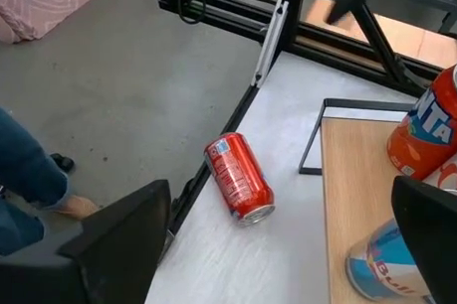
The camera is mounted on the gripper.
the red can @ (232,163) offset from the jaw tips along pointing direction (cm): 30
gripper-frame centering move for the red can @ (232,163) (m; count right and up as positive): -0.03, -0.12
